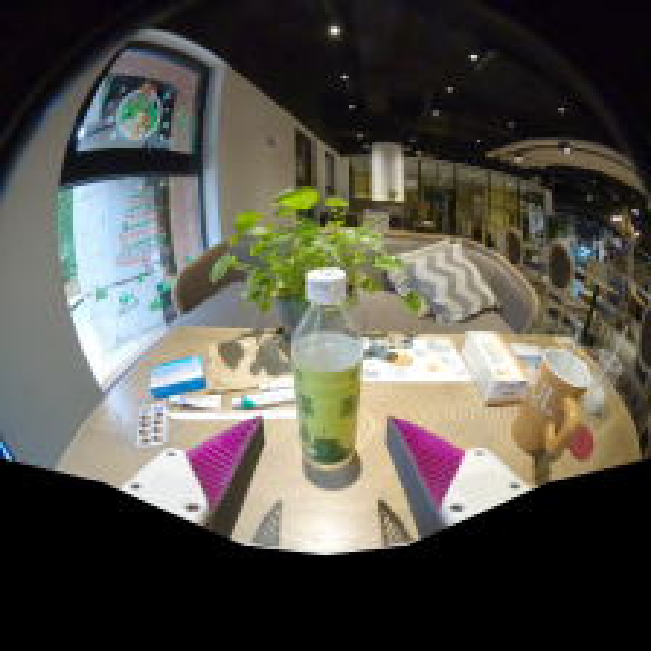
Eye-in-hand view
From where the picture was taken, the counter at [437, 393] is about 37 cm away.
Of the point at [326, 451] and the point at [390, 289], the camera is closer to the point at [326, 451].
By my estimate, the point at [504, 222] is 482 cm from the camera.
The scene depth at the point at [382, 419] is 33 cm.
Along the camera's viewing axis, the point at [207, 385] is 39 cm out.
Looking through the camera, the point at [483, 370] is about 36 cm away.
From the viewpoint of this photo, the point at [216, 315] is 108 cm away.
